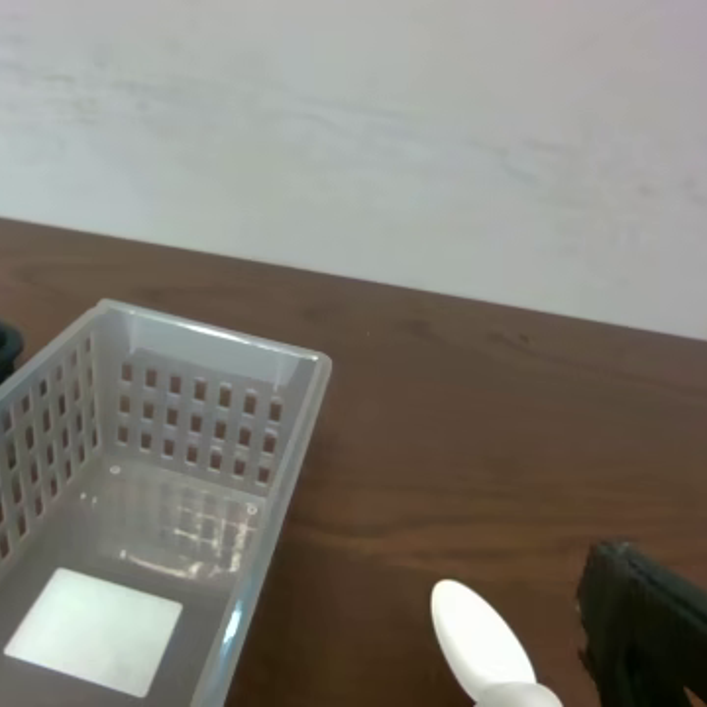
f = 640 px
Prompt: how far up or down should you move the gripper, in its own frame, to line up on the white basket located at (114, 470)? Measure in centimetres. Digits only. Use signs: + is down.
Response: 13.2

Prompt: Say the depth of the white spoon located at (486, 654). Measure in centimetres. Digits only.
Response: 27.6

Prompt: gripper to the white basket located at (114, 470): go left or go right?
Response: left

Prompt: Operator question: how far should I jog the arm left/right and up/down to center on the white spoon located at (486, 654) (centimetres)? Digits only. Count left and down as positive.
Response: [-9.0, 16.4]

